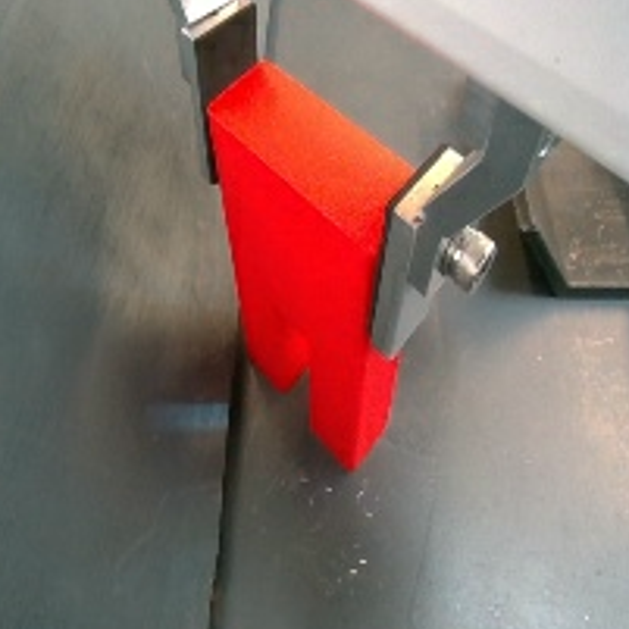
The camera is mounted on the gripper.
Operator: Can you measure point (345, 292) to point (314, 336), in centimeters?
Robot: 3.1
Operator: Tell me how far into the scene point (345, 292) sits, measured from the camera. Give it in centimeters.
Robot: 13.4
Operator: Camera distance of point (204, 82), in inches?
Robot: 5.5
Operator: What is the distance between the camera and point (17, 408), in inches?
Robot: 5.5
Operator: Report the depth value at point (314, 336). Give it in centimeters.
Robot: 16.2
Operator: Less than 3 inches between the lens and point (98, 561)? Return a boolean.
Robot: false
